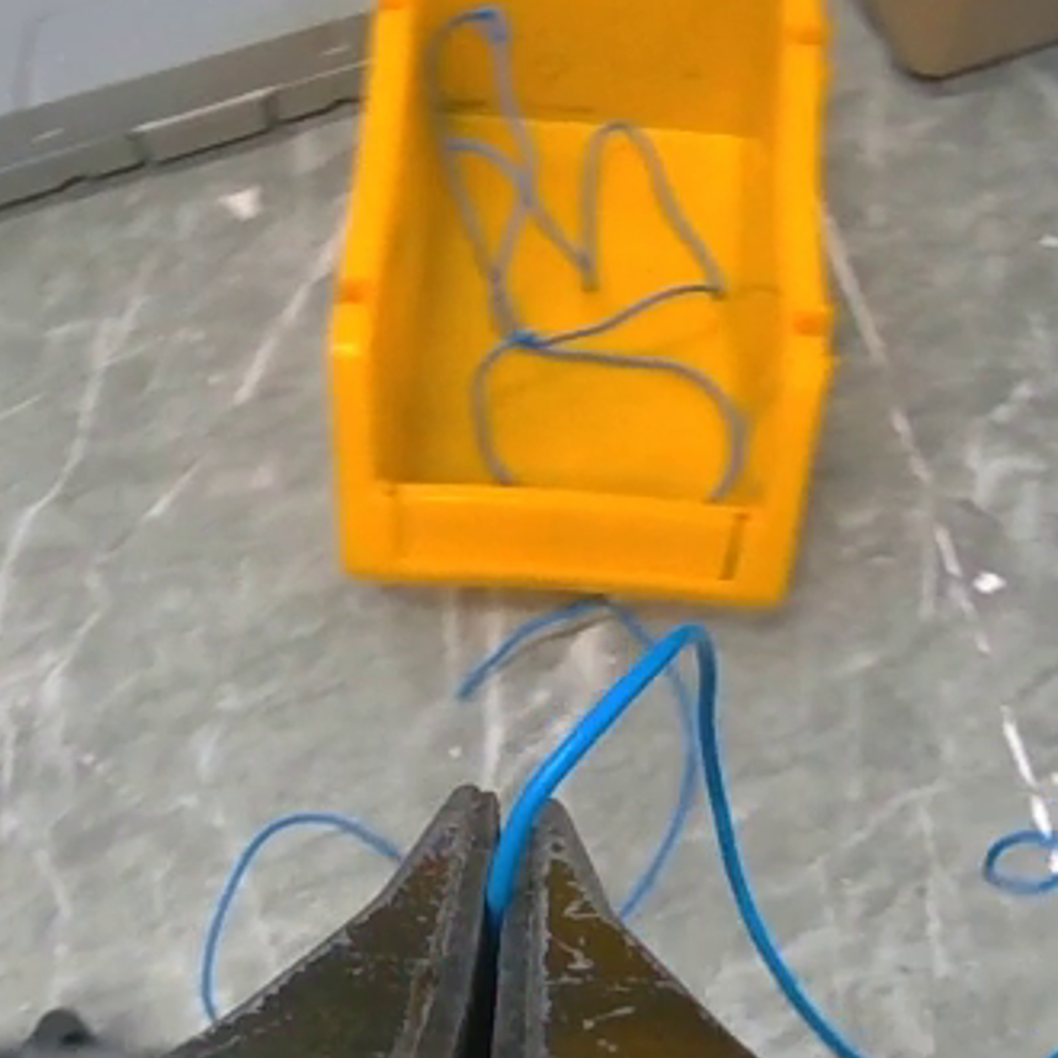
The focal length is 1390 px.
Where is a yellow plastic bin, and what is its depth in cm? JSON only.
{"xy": [665, 27], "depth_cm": 40.2}
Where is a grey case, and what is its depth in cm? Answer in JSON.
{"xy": [72, 27], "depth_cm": 39.6}
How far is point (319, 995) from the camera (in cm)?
9.0
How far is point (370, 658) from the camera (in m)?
0.40
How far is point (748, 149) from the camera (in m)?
0.44
